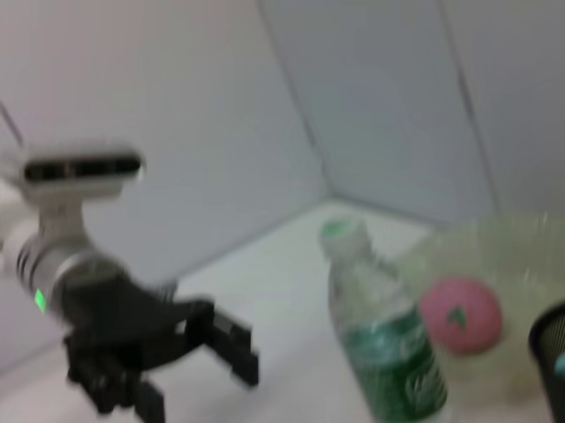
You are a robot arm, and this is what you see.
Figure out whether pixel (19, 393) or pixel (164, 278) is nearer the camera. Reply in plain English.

Pixel (19, 393) sits closer.

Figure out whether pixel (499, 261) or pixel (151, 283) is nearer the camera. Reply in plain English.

Pixel (499, 261) sits closer.

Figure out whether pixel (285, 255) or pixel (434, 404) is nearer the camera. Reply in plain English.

Pixel (434, 404) sits closer.

